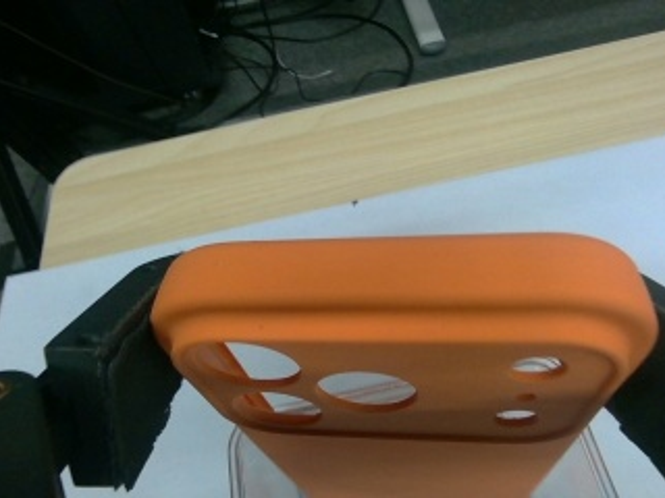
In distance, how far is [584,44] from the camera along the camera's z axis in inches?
47.71

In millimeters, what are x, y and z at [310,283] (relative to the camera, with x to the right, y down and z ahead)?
(-3, 5, 63)

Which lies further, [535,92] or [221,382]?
[535,92]

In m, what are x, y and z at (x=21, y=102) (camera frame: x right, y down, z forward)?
(-0.732, -0.345, 1.065)

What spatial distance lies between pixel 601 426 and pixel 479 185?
0.433 ft

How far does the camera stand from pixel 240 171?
31.0cm

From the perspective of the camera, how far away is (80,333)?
0.068 m

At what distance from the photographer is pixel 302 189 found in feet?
0.966

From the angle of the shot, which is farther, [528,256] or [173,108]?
[173,108]

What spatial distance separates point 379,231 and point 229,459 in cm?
13.8

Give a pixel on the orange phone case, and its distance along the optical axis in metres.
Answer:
[406,343], 0.060 metres

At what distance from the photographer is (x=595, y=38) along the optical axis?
1214mm

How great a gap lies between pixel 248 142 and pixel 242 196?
4.6 cm

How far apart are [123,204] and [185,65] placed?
1.050m

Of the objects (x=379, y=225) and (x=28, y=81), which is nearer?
(x=379, y=225)

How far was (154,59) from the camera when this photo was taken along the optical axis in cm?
117.2

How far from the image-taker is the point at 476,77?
31.7 centimetres

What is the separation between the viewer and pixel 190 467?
0.212 metres
